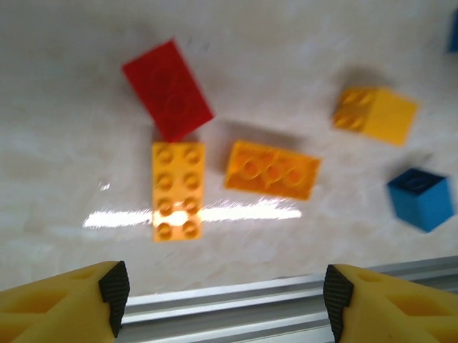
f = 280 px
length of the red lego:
47 millimeters
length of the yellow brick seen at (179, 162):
62 millimeters
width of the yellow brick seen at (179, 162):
31 millimeters
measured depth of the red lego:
151 millimeters
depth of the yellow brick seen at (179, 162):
168 millimeters
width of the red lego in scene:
31 millimeters
